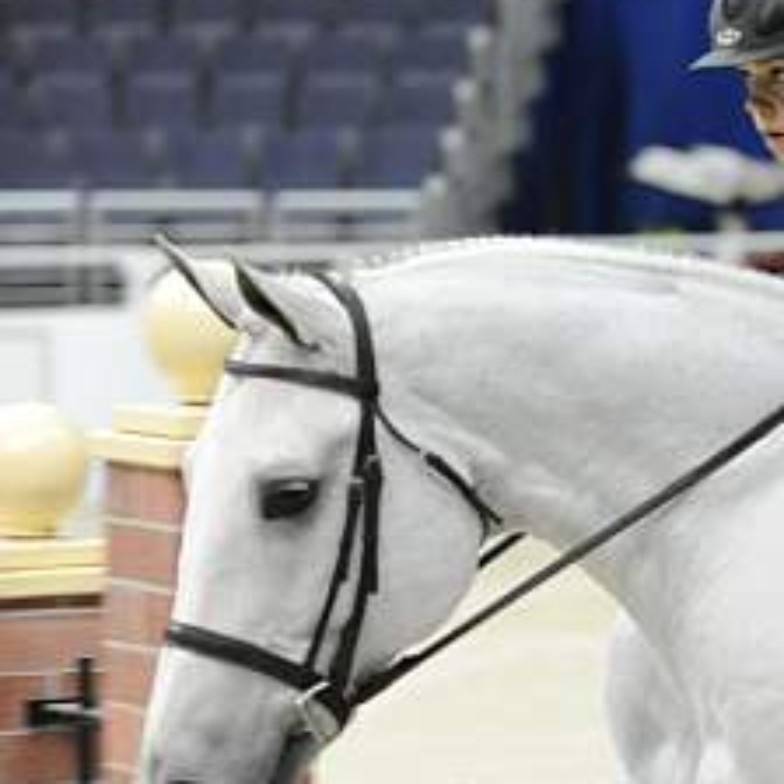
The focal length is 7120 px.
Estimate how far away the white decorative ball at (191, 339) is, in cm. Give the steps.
Edges: (145, 294), (216, 387)
True size ≈ 12.0 cm
Apparent size = √((216 - 145)² + (387 - 294)²) = 117 px
Distance = focal length · true size / apparent size = 7120 · 12.0 / 117 = 730.3 cm
